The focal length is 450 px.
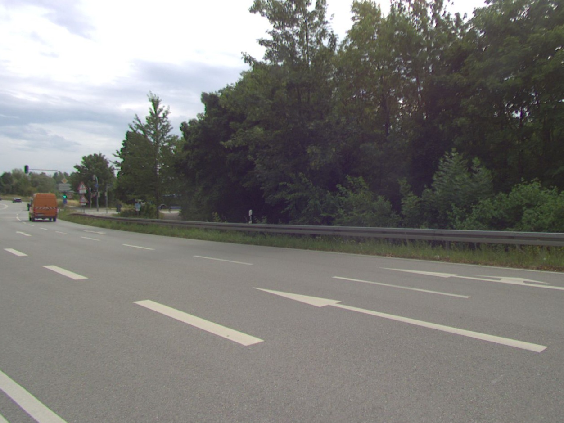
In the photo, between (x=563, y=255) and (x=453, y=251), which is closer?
(x=563, y=255)

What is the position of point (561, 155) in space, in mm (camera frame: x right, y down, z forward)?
(10548, -2066, 16121)

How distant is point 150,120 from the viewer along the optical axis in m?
34.1

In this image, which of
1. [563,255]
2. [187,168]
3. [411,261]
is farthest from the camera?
[187,168]

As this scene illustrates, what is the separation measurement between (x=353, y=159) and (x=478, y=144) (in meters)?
7.43

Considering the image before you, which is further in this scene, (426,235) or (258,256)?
(258,256)

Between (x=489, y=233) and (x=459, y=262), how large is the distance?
1.05 metres

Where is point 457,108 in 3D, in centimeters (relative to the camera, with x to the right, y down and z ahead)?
(793, -452, 1958)

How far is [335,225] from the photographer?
17075 millimetres

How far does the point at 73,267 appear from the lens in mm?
11391

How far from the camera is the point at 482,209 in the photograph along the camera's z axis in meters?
12.4

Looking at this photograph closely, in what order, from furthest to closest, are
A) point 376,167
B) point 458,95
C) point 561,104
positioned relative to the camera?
point 376,167, point 458,95, point 561,104

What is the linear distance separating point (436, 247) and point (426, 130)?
288 inches

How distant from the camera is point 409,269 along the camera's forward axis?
1035 centimetres

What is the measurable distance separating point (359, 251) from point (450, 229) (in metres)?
2.80

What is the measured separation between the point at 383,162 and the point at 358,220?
24.6ft

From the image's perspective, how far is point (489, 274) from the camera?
9.28 m

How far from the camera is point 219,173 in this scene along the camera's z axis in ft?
106

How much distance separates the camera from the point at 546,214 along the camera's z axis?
11350 mm

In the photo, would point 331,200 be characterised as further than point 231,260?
Yes

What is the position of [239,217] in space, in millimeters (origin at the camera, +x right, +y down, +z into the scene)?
(-3187, 442, 34951)

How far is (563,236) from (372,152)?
11672mm

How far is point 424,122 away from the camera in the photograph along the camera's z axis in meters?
21.2
